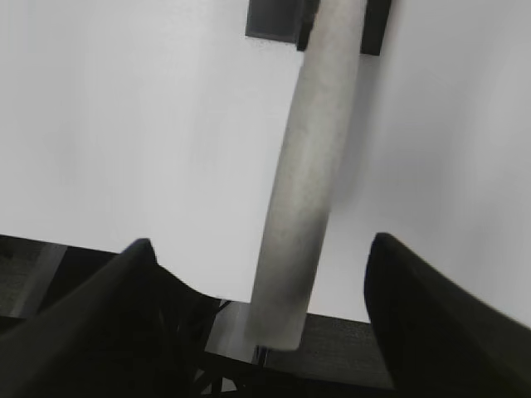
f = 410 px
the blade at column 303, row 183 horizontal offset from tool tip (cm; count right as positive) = 1.2
